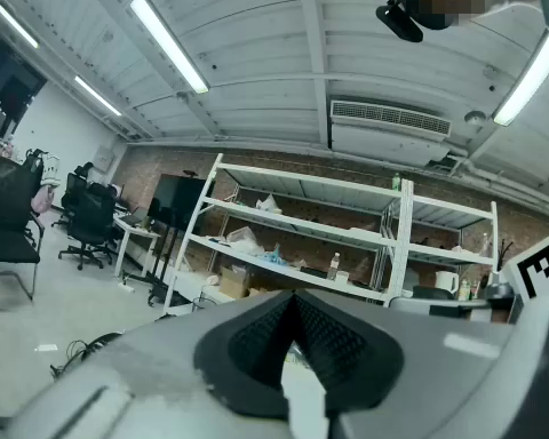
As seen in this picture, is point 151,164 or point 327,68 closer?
point 327,68

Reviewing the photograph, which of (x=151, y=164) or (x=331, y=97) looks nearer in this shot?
(x=331, y=97)

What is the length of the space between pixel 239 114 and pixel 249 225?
5.358ft

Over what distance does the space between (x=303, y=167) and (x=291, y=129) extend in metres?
0.644

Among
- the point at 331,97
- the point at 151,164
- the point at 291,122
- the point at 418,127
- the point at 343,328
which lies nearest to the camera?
the point at 343,328

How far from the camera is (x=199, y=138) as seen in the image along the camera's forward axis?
9.072 ft

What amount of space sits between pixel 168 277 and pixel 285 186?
2140mm

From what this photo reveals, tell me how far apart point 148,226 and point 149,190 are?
0.921 m

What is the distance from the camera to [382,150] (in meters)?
1.629

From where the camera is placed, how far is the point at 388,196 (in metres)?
1.233

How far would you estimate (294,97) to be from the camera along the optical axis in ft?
5.522

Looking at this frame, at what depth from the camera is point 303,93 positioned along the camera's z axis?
1.586 meters

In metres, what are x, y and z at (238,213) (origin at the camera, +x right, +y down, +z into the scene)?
(-0.436, -0.072, 2.063)

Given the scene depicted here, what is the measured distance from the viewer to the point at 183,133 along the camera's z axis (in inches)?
125.16

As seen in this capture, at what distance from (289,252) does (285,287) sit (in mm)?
403

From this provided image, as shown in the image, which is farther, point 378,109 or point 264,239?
point 264,239

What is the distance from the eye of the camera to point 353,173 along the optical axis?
76.04 inches

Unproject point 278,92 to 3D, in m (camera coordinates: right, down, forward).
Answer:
(0.029, -1.467, 1.668)

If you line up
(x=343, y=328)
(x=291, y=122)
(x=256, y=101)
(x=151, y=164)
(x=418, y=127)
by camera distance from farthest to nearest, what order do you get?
1. (x=151, y=164)
2. (x=291, y=122)
3. (x=256, y=101)
4. (x=418, y=127)
5. (x=343, y=328)

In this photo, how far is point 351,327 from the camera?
2.60 inches

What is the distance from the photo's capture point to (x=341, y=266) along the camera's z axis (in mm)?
1759

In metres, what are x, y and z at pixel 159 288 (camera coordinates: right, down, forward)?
(-1.461, 0.903, 1.939)

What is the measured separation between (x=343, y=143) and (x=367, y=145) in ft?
0.907
